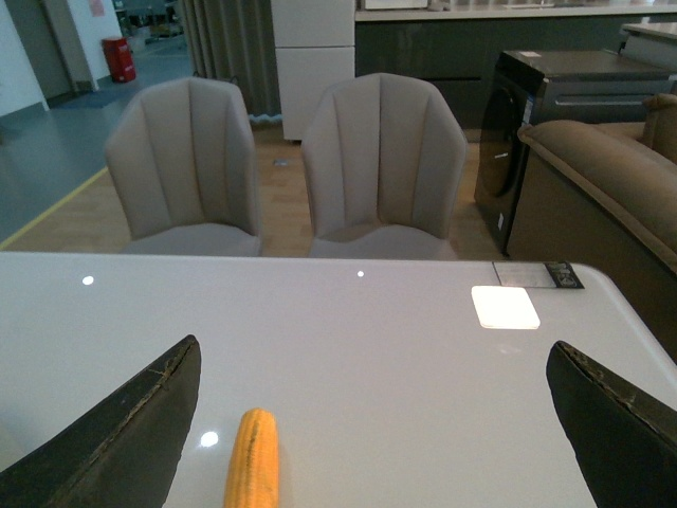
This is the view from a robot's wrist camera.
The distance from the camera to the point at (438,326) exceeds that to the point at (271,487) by 25 centimeters.
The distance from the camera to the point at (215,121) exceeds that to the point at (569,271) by 50 centimeters.
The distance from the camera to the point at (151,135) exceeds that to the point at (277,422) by 76 centimeters.
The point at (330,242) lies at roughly 136 centimeters from the camera.
